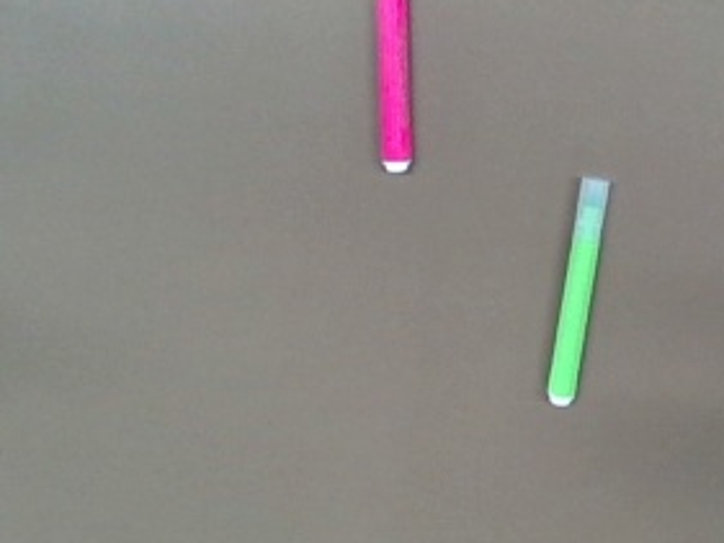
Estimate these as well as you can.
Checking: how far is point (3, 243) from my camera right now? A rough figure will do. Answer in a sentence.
The camera sees point (3, 243) at a depth of 24 in.
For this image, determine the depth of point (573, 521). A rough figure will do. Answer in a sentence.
From the lens, point (573, 521) is about 23 in away.
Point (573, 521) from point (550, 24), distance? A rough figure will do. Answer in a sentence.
The straight-line distance between point (573, 521) and point (550, 24) is 12 in.
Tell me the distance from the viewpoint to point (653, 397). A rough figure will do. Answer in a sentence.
Along the camera's viewing axis, point (653, 397) is 22 in out.
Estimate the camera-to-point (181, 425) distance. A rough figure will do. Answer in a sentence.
The camera sees point (181, 425) at a depth of 24 in.
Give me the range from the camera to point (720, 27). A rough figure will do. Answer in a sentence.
Seen from the camera, point (720, 27) lies at a depth of 20 in.
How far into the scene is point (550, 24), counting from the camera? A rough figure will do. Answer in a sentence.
In camera coordinates, point (550, 24) has a depth of 21 in.
